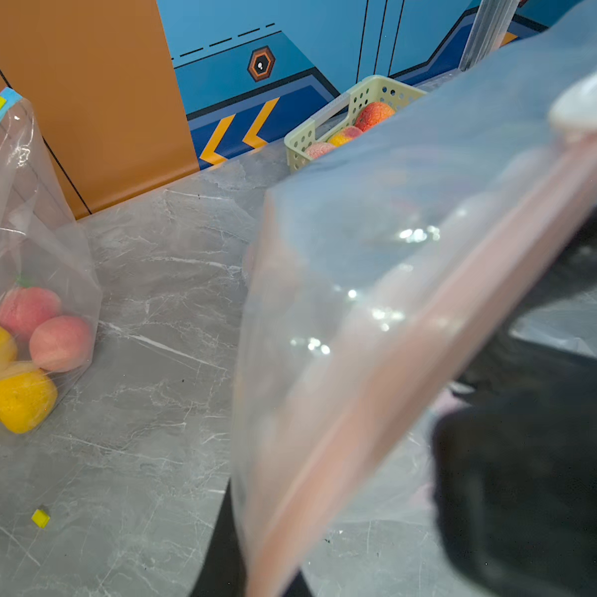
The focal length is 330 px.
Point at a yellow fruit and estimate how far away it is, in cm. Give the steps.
Location: (22, 396)
Edge pixels: (12, 376), (32, 429)
Apparent span = √((32 - 12)² + (429 - 376)²) = 57 px
True span ≈ 5.6 cm
Distance from the camera = focal length × true span / apparent span = 330 × 5.6 / 57 = 32.4 cm
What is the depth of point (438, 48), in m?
0.64
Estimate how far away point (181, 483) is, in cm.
33.1
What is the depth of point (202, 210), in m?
0.52
